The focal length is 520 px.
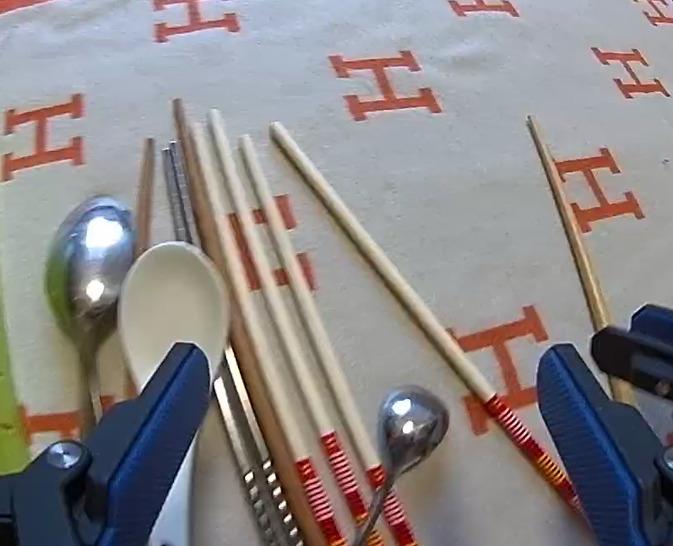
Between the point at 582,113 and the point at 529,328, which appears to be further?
the point at 582,113

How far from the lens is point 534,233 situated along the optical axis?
22.7 centimetres

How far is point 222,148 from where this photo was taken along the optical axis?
0.220 m

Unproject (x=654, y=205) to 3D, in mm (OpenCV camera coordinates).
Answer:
(172, -33, 242)

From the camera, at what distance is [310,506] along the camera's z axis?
172mm

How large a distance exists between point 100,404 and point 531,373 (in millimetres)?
171

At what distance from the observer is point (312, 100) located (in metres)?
0.241

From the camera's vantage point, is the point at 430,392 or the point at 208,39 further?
the point at 208,39

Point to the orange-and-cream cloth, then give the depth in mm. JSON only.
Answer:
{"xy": [385, 16], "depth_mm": 270}

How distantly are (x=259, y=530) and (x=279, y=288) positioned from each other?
3.70 inches

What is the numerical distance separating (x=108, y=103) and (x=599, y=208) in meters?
0.252

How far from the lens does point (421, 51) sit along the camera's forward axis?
0.860 feet

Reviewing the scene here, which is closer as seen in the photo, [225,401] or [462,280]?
[225,401]

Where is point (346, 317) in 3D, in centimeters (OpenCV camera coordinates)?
(0.4, 1.8, 20.4)

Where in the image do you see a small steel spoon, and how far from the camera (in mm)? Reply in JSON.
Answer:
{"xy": [412, 424], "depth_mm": 186}

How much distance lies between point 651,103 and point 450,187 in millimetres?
167

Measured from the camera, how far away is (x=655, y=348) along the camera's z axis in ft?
0.495

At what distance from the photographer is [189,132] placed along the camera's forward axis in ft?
0.742

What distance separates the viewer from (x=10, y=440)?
0.507ft
